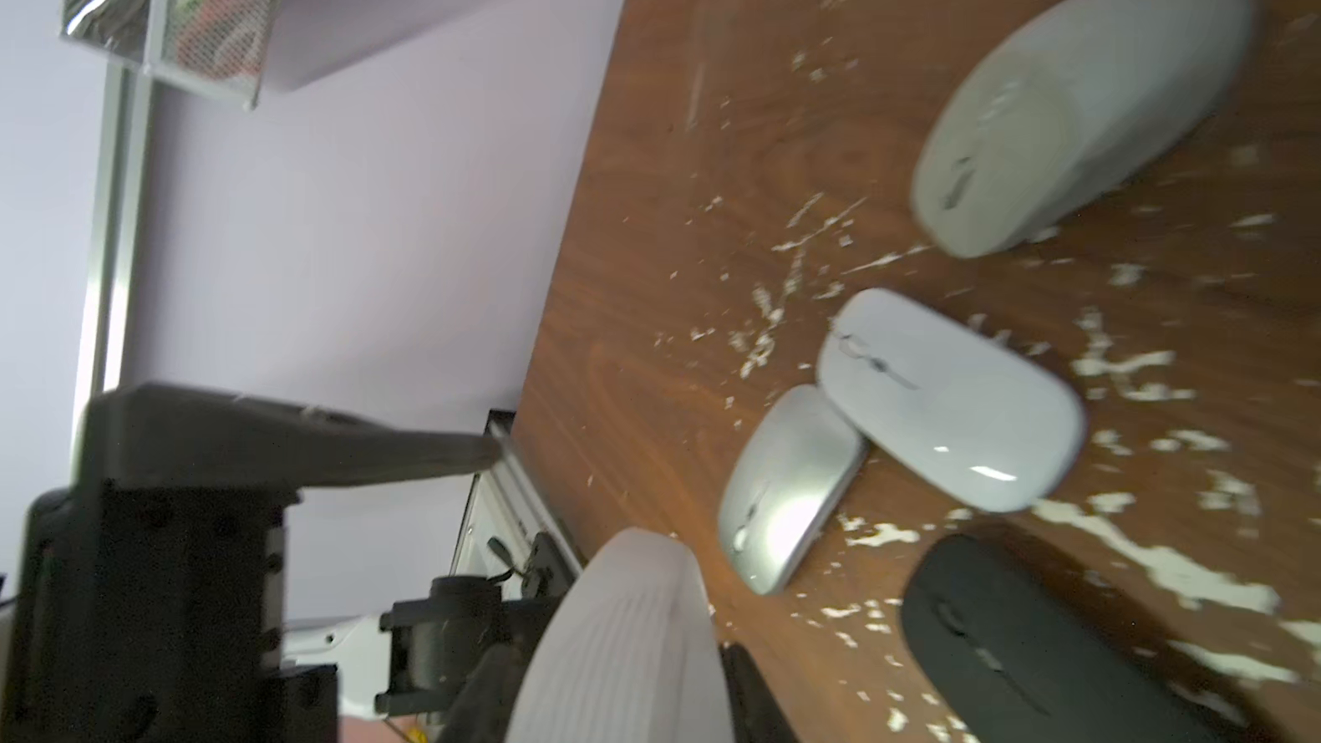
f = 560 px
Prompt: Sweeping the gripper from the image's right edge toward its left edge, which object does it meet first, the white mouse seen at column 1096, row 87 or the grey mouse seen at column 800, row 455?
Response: the white mouse

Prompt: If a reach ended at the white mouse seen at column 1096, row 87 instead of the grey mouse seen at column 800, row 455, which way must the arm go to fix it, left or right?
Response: left

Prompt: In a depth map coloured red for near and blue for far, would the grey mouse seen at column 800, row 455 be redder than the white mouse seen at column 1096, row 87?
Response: no

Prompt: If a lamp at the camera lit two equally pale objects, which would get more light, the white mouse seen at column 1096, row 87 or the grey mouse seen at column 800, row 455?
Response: the white mouse

